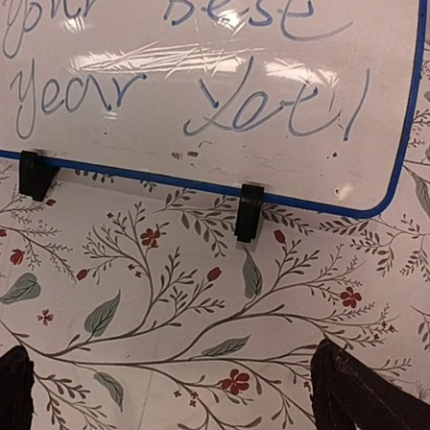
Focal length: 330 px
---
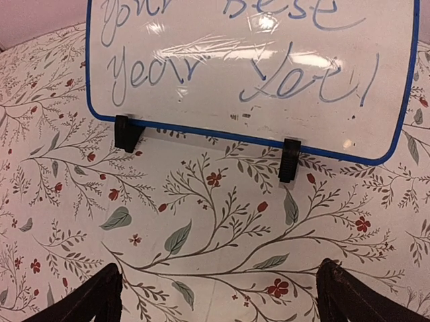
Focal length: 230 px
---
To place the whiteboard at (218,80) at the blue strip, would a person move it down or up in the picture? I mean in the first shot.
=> Down.
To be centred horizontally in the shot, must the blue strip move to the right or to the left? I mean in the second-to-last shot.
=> Right.
